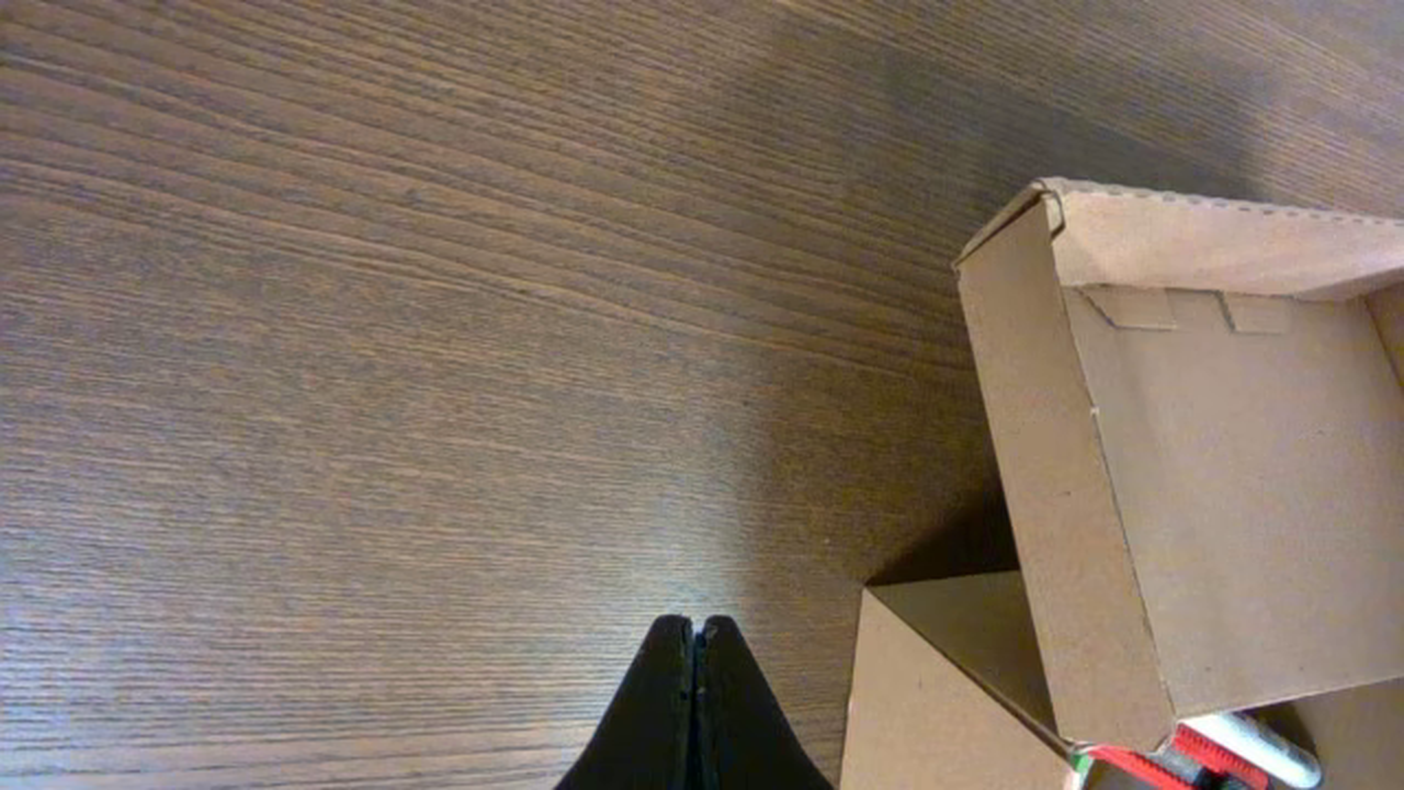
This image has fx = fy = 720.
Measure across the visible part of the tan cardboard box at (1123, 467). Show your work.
Actual span ≈ 13.2 cm
Edges: (1123, 189), (1123, 745)
Apparent span = 745 − 189 = 556 px
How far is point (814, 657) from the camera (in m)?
0.271
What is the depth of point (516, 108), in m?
0.199
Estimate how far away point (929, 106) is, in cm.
24.1
